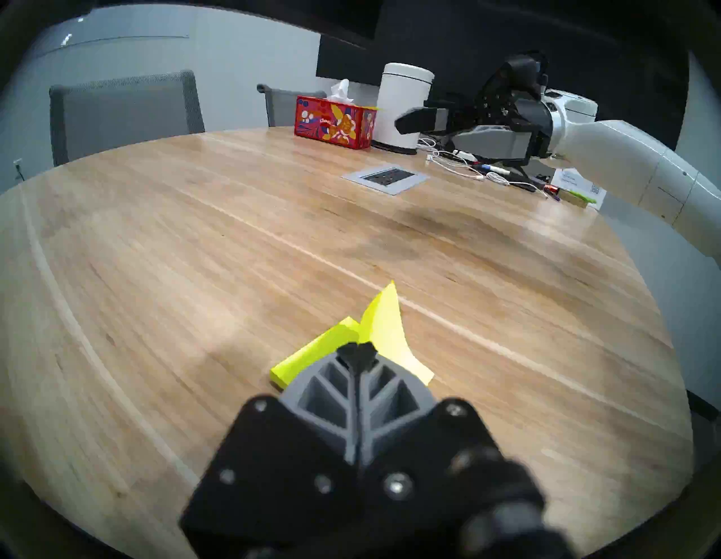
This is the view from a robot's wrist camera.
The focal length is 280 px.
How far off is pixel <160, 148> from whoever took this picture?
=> I'd say 528 millimeters.
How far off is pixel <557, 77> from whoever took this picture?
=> I'd say 848 millimeters.
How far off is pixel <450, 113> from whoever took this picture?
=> I'd say 305 millimeters.
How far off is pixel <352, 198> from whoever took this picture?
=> I'd say 446 millimeters.
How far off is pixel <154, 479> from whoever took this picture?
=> I'd say 105 millimeters.
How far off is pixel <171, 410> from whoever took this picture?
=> I'd say 136 millimeters.
